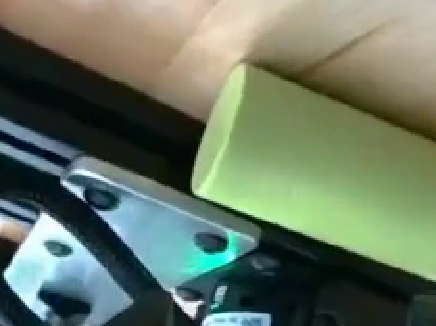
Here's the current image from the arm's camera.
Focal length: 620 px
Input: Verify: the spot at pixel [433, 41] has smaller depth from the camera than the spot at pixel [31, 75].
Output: Yes.
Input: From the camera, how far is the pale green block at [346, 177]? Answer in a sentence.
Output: The range from the camera to the pale green block at [346, 177] is 12.7 centimetres.
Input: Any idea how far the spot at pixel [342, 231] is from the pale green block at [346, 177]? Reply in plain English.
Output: Straight-line distance, the spot at pixel [342, 231] to the pale green block at [346, 177]: 1.3 centimetres.
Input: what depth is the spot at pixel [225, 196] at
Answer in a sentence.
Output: From where the picture was taken, the spot at pixel [225, 196] is about 12.9 centimetres away.
